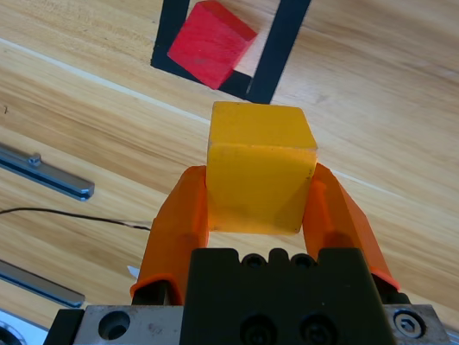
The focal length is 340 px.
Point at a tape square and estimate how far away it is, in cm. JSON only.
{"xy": [288, 26], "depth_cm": 23.7}
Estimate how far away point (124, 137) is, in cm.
31.2
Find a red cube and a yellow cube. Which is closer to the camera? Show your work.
Red cube: at (215, 42), depth ≈ 21.3 cm
Yellow cube: at (257, 168), depth ≈ 12.2 cm
Compare the depths: 12.2 < 21.3
Answer: yellow cube
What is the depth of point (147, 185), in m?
0.332
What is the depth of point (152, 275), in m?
0.090
